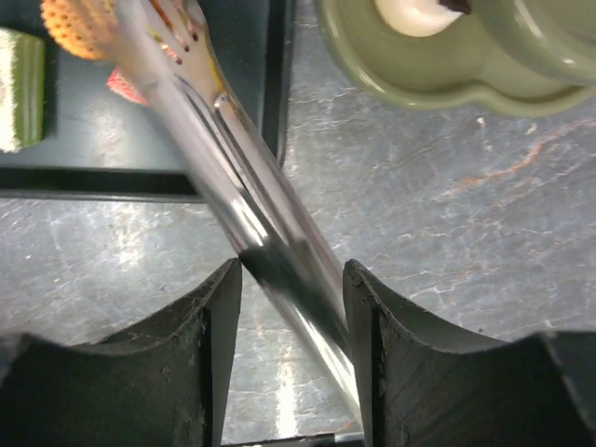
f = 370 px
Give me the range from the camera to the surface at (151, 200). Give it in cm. Approximately 26.1 cm
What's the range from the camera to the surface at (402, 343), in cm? Approximately 7.1 cm
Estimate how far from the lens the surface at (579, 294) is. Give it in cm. Approximately 37.2 cm
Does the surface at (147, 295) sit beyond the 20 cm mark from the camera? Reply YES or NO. YES
